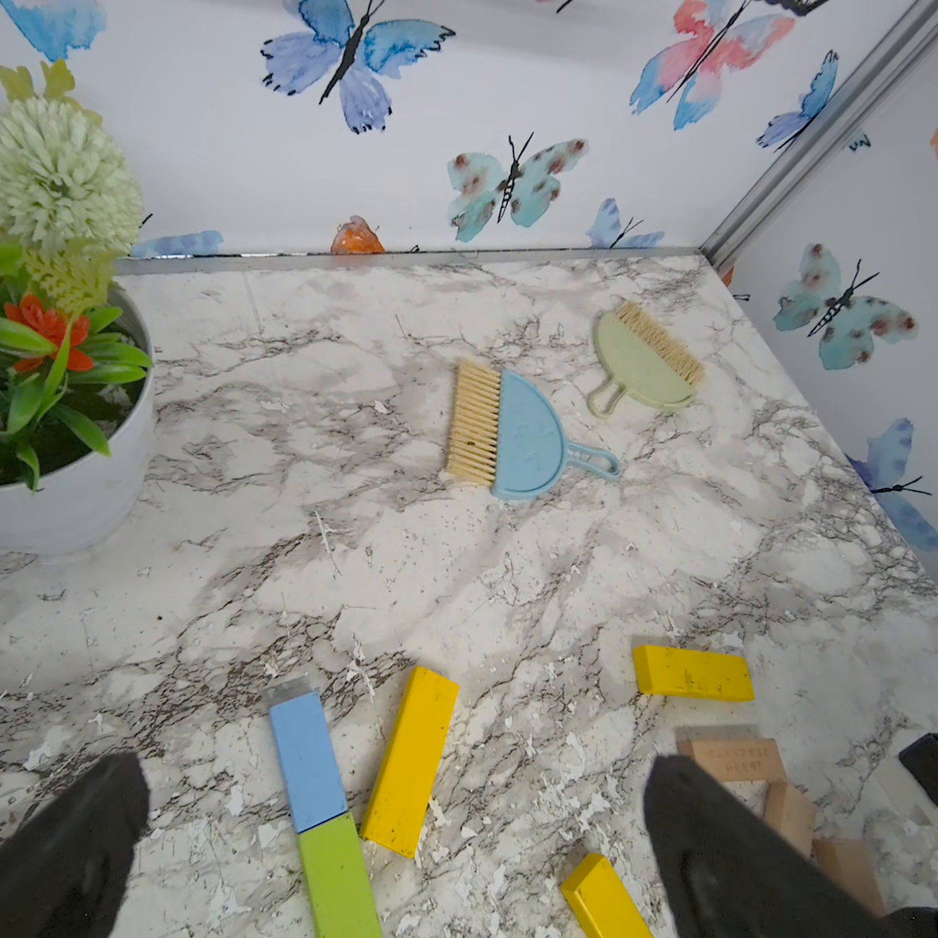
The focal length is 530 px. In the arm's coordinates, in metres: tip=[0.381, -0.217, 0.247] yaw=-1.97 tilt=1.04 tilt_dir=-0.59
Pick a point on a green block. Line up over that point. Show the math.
Green block: at (339, 884)
Going straight down, the gripper lands at: (265, 804)
Offset right in the image ≈ 0.040 m
Offset up in the image ≈ -0.033 m
Image right, in the arm's axes = (cos(yaw), sin(yaw)) = (cos(-1.97), sin(-1.97)) = (-0.389, -0.921)
Image up, in the arm's axes = (-sin(yaw), cos(yaw)) = (0.921, -0.389)
Move = offset right × image right + offset up × image up = 0.040 × (-0.389, -0.921) + (-0.033) × (0.921, -0.389) = (-0.046, -0.024) m
Target = tip + move = (0.381, -0.217) + (-0.046, -0.024) = (0.335, -0.241) m
Length of the move = √((-0.046)² + (-0.024)²) = 0.052 m
Lined up before the move (within 0.02 m)? 0.052 ≥ 0.02, so no
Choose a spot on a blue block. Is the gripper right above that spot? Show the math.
Blue block: at (308, 760)
Going straight down, the gripper lands at: (265, 804)
Offset right in the image ≈ 0.020 m
Offset up in the image ≈ 0.019 m
Image right, in the arm's axes = (cos(yaw), sin(yaw)) = (cos(-1.97), sin(-1.97)) = (-0.389, -0.921)
Image up, in the arm's axes = (-sin(yaw), cos(yaw)) = (0.921, -0.389)
Move = offset right × image right + offset up × image up = 0.020 × (-0.389, -0.921) + 0.019 × (0.921, -0.389) = (0.010, -0.026) m
Target = tip + move = (0.381, -0.217) + (0.010, -0.026) = (0.391, -0.243) m
Length of the move = √(0.010² + (-0.026)²) = 0.028 m
Lined up (within 0.02 m)? 0.028 ≥ 0.02, so no
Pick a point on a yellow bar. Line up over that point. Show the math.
Yellow bar: at (417, 744)
Going straight down, the gripper lands at: (265, 804)
Offset right in the image ≈ 0.083 m
Offset up in the image ≈ 0.027 m
Image right, in the arm's axes = (cos(yaw), sin(yaw)) = (cos(-1.97), sin(-1.97)) = (-0.389, -0.921)
Image up, in the arm's axes = (-sin(yaw), cos(yaw)) = (0.921, -0.389)
Move = offset right × image right + offset up × image up = 0.083 × (-0.389, -0.921) + 0.027 × (0.921, -0.389) = (-0.007, -0.087) m
Target = tip + move = (0.381, -0.217) + (-0.007, -0.087) = (0.374, -0.304) m
Length of the move = √((-0.007)² + (-0.087)²) = 0.087 m
Lined up before the move (within 0.02 m)? 0.087 ≥ 0.02, so no
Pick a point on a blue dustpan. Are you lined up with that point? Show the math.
Blue dustpan: at (537, 451)
Going straight down, the gripper lands at: (265, 804)
Offset right in the image ≈ 0.198 m
Offset up in the image ≈ 0.241 m
Image right, in the arm's axes = (cos(yaw), sin(yaw)) = (cos(-1.97), sin(-1.97)) = (-0.389, -0.921)
Image up, in the arm's axes = (-sin(yaw), cos(yaw)) = (0.921, -0.389)
Move = offset right × image right + offset up × image up = 0.198 × (-0.389, -0.921) + 0.241 × (0.921, -0.389) = (0.145, -0.276) m
Target = tip + move = (0.381, -0.217) + (0.145, -0.276) = (0.526, -0.493) m
Length of the move = √(0.145² + (-0.276)²) = 0.312 m
Lined up (within 0.02 m)? 0.312 ≥ 0.02, so no
